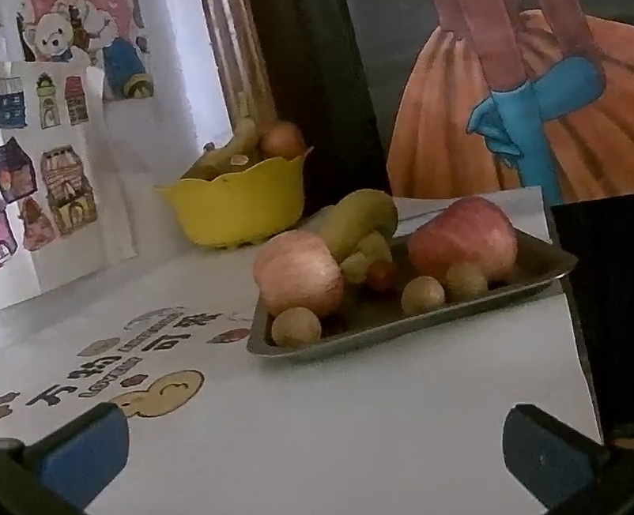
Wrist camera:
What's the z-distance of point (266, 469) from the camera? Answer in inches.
Estimated at 9.1 in.

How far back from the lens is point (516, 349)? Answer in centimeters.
Roughly 28.0 cm.

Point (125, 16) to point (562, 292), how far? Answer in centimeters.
Estimated: 72.4 cm.

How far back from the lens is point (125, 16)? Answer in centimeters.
77.6 cm.

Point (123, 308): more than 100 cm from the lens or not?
Nope

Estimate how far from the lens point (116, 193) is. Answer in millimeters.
719 mm from the camera.

